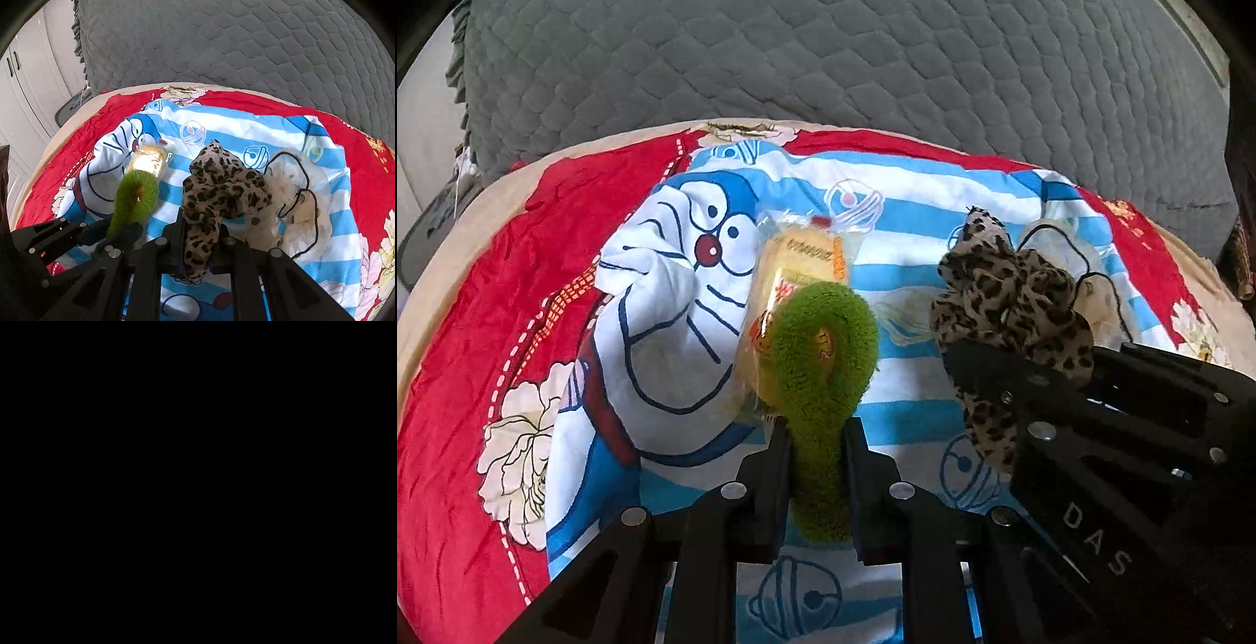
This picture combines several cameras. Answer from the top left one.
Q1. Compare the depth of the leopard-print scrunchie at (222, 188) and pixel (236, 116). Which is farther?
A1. pixel (236, 116)

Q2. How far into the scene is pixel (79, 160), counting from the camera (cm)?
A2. 21.7

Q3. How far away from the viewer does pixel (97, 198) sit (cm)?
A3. 16.8

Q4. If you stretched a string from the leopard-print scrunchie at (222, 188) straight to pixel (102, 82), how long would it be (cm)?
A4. 65.4

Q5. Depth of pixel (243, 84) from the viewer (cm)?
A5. 33.4

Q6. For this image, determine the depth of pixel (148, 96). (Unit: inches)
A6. 12.2

